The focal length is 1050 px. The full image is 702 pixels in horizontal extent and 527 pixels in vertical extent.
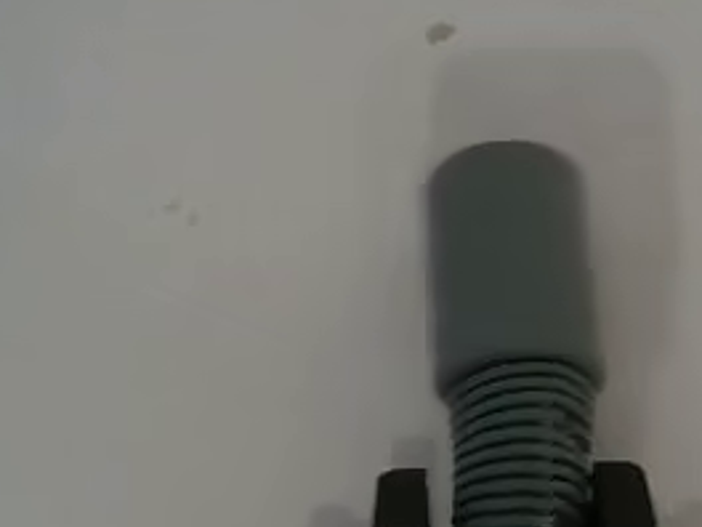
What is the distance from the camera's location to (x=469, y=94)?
0.187 metres

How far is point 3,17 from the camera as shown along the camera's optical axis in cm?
21.4

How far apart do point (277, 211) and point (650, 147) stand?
0.064 m

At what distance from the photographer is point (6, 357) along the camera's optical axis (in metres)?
0.183

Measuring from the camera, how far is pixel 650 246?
0.169 metres

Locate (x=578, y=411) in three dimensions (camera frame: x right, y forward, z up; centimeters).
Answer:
(3.6, 16.1, -2.3)

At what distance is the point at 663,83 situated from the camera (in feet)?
0.595

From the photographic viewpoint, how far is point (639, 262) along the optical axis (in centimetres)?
16.8

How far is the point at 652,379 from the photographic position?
160mm

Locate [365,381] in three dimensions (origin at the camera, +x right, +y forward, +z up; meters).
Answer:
(0.003, 0.169, -0.019)

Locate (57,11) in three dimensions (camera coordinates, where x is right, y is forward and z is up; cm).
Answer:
(-5.5, 21.2, 4.7)

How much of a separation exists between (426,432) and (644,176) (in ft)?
0.187

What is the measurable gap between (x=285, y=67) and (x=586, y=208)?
61 millimetres

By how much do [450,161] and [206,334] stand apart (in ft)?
0.164

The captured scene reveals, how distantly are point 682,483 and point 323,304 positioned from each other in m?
0.065

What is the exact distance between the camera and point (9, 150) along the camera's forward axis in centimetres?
20.1

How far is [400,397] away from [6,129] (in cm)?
9.1

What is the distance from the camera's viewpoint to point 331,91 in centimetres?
19.3
